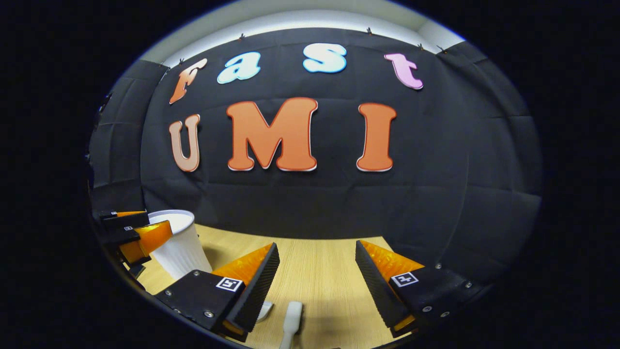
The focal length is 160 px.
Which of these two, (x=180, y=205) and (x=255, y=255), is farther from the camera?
(x=180, y=205)

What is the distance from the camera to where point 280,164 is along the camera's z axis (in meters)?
0.51

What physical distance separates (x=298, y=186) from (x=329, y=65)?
0.52 meters

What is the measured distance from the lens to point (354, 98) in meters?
0.45

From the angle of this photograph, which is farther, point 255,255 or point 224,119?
point 224,119

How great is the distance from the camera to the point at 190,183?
0.51 m

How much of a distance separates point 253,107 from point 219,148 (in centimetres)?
21.6

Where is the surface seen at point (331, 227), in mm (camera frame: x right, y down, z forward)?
(81, 218, 582)

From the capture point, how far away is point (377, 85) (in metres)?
0.43

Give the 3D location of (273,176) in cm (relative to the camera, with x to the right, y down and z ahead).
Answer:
(-13.1, -0.8, 53.7)

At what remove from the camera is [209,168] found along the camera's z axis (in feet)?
1.75

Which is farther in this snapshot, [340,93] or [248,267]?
[340,93]

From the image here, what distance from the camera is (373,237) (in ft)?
1.95

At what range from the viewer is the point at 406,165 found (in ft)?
1.68

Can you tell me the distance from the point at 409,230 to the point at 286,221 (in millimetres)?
561

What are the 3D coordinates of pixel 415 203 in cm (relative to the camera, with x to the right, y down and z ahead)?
(45.1, 12.4, 55.0)

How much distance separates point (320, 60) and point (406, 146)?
481 millimetres

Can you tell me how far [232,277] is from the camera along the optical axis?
0.242ft

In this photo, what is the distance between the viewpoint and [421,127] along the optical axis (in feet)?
1.53

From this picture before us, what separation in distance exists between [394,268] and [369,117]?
0.51 metres

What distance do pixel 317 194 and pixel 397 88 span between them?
0.56 meters
